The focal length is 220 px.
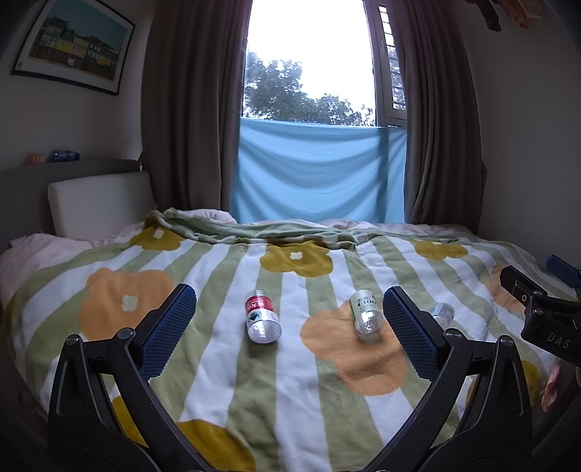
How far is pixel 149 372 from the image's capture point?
0.058 meters

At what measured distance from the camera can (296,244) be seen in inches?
33.73

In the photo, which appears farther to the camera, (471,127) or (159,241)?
(471,127)

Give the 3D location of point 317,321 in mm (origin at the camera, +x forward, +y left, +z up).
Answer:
(471, -55, -226)

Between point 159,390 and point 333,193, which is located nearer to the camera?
point 159,390

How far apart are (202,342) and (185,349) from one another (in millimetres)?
41

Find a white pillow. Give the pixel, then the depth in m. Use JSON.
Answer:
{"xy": [99, 203], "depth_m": 0.712}

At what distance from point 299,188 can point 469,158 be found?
3.656ft

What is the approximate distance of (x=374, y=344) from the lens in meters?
0.386

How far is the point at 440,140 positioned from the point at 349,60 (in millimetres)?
784

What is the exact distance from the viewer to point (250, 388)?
28.4cm

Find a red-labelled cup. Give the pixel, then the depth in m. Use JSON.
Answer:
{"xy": [263, 320], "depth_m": 0.392}

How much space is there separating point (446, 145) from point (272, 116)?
1082 mm

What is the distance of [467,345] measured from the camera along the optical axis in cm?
5.3

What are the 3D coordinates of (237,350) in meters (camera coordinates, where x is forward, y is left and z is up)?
(0.372, 0.107, -0.246)

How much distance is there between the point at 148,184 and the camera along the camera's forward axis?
1.104 m

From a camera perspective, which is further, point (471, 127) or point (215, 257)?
point (471, 127)

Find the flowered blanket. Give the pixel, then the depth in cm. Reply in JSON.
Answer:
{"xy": [290, 391], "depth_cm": 27.6}

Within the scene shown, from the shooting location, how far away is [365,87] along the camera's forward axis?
1.225m

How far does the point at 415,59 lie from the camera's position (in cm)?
87.3
